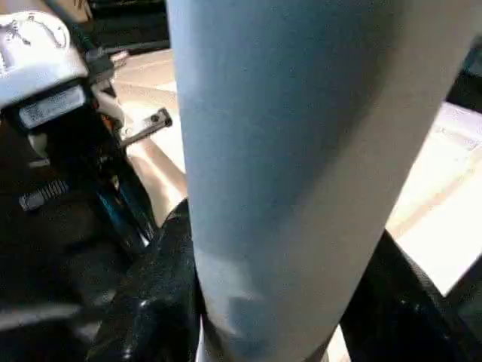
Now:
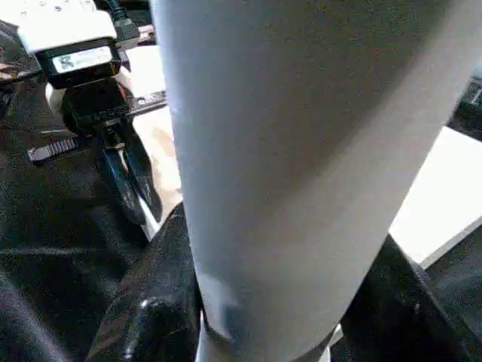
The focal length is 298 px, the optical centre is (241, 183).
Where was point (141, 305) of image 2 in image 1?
on the gripper
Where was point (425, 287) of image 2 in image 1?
on the gripper
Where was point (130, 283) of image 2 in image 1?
on the gripper
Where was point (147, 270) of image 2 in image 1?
on the gripper
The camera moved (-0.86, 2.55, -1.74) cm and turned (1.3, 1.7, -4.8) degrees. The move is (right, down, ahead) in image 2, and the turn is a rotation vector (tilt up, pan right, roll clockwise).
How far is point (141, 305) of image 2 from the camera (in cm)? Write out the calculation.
Match in image 1: it moves with the camera, so can't triangulate
Estimated depth ~ 5.5 cm
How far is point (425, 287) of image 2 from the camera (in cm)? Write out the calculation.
Match in image 1: it moves with the camera, so can't triangulate
Estimated depth ~ 6.3 cm
